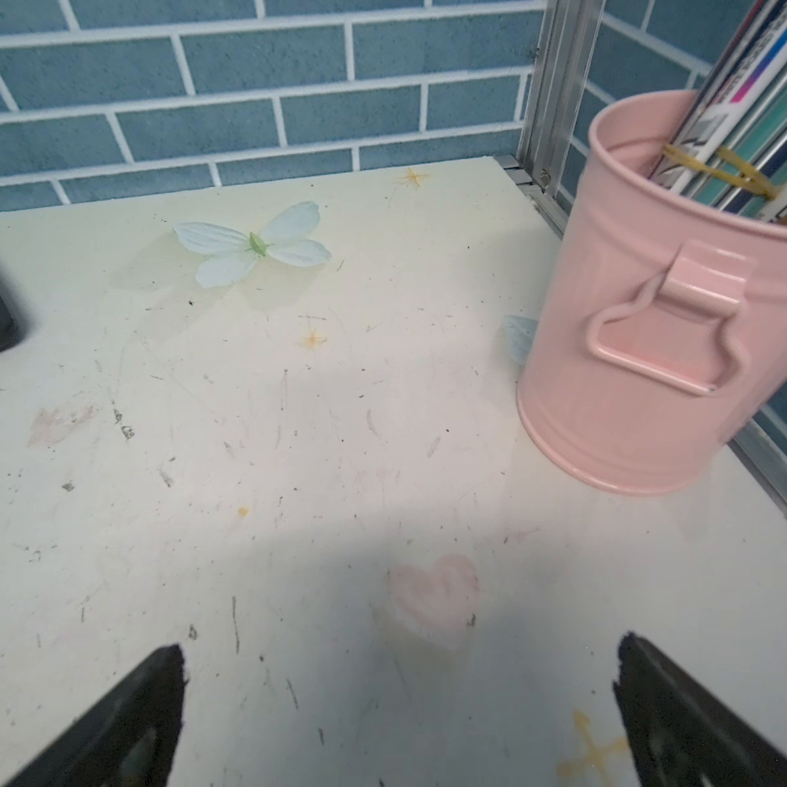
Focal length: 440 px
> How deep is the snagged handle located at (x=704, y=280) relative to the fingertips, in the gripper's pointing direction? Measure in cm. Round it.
7
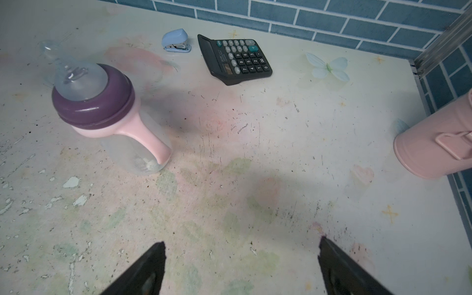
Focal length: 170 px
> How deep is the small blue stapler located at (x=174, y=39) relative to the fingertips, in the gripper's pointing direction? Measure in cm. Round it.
38
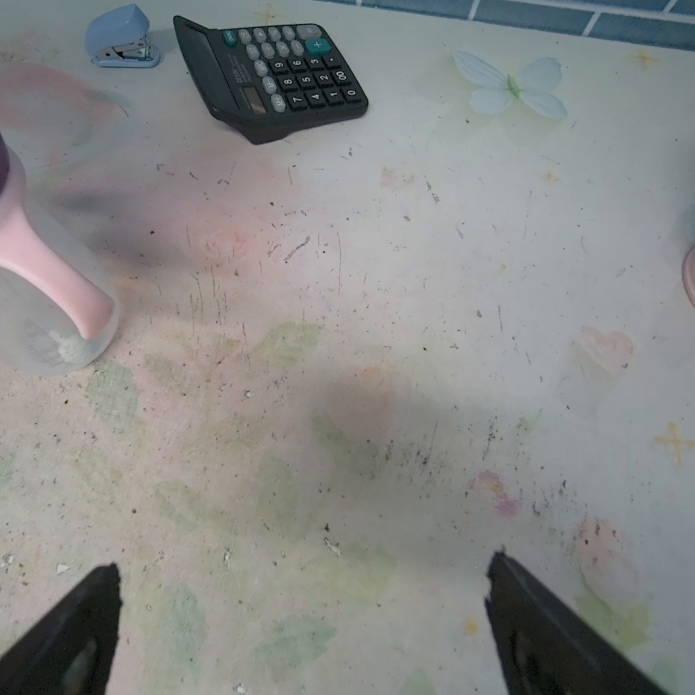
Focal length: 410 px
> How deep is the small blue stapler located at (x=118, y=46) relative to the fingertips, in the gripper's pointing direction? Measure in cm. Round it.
39
